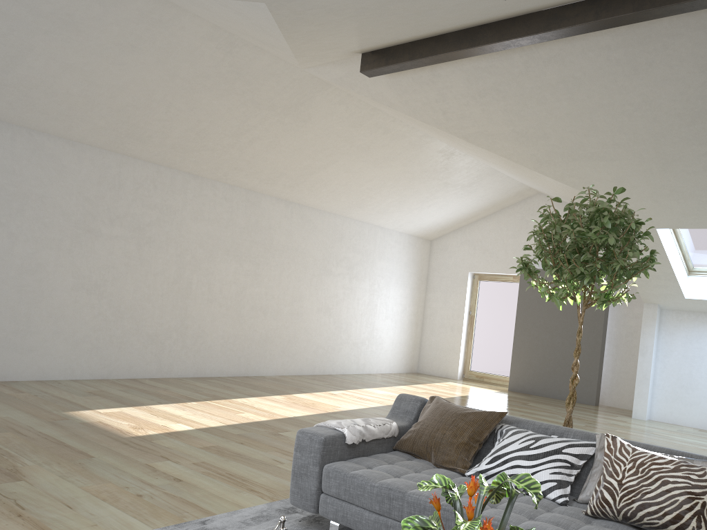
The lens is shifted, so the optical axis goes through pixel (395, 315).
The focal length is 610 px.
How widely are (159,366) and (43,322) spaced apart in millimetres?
1582

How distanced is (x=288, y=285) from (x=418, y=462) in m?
6.93

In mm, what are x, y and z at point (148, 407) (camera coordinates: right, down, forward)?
(-2452, 907, 6062)

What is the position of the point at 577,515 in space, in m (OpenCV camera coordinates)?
(0.77, 0.84, 2.59)

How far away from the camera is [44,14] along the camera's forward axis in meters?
5.22

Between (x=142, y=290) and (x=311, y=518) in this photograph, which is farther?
(x=142, y=290)

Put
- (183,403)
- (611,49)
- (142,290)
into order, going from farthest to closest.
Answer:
(142,290)
(183,403)
(611,49)

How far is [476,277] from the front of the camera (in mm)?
12278

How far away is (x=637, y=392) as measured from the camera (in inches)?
357

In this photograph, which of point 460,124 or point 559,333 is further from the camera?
point 559,333

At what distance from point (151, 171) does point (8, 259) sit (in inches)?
79.7

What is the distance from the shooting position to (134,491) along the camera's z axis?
3532mm

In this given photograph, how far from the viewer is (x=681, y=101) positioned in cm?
526

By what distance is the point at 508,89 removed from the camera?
582 cm

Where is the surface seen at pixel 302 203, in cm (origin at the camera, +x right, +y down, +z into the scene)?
(-149, -181, 983)

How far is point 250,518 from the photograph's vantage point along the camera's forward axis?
3276mm

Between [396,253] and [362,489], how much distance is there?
928 cm

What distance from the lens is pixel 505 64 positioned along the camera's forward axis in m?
5.54

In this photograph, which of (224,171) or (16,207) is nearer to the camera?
(16,207)

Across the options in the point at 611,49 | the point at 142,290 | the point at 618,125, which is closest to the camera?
the point at 611,49

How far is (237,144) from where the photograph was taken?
7.78 metres

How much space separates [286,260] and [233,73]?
145 inches

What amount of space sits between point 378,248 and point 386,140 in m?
3.26
